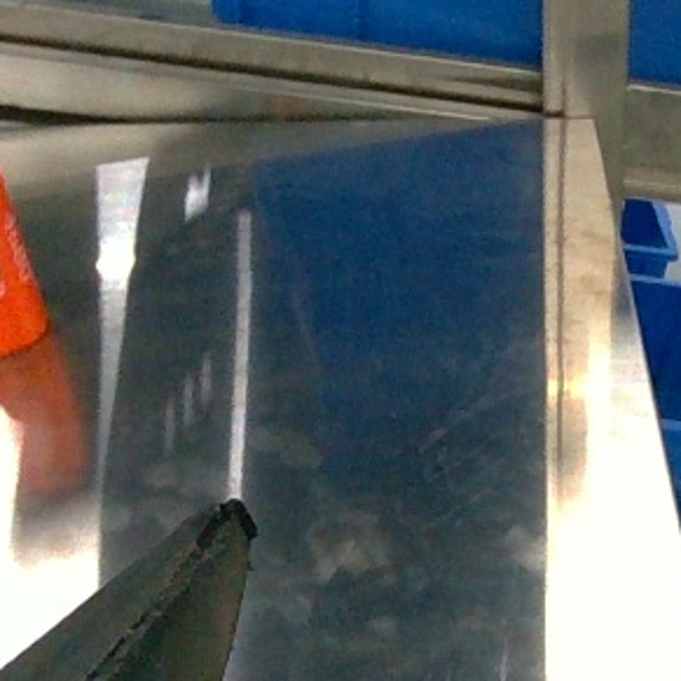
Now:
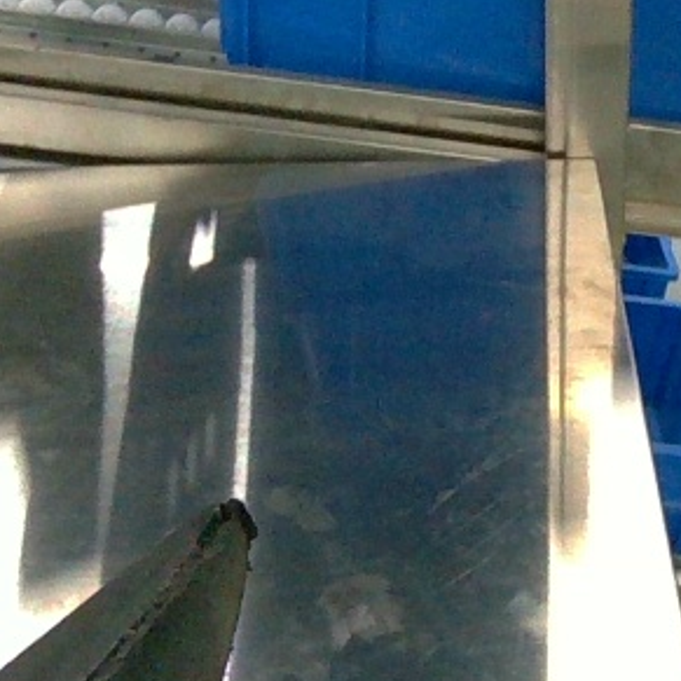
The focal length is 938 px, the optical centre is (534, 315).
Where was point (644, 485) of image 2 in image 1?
[646, 424]
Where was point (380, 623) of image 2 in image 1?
[367, 558]
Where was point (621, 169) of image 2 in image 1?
[620, 129]
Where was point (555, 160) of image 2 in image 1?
[553, 119]
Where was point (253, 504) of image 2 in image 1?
[237, 442]
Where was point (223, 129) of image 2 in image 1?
[214, 88]
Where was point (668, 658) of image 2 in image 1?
[671, 592]
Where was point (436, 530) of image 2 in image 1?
[428, 467]
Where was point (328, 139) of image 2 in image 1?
[321, 98]
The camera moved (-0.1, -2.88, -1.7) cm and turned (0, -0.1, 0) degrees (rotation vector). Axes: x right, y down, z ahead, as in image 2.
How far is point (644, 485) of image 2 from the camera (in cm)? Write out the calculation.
Same point in image 1: (646, 424)
Lens distortion: small
With the camera's turn undone = (646, 424) rotated by (0, 0.1, 0) degrees = (648, 424)
Parallax in y = 424 − 485 = -61 px
Pixels from centre = 424 − 315 = 109 px
Depth = (focal length × move down − pixels from centre × move ahead) ÷ parallax = (938 × (-2.88) − 109 × (-1.7)) ÷ (-61) = (-2701.44 − (-185.3)) ÷ (-61) = -2516.14 ÷ (-61) = 41.2 cm
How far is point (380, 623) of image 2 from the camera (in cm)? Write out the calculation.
Same point in image 1: (367, 558)
Lens distortion: small
With the camera's turn undone = (367, 558) rotated by (0, 0.1, 0) degrees = (369, 558)
Parallax in y = 558 − 623 = -65 px
Pixels from centre = 558 − 315 = 243 px
Depth = (focal length × move down − pixels from centre × move ahead) ÷ parallax = (938 × (-2.88) − 243 × (-1.7)) ÷ (-65) = (-2701.44 − (-413.1)) ÷ (-65) = -2288.34 ÷ (-65) = 35.2 cm
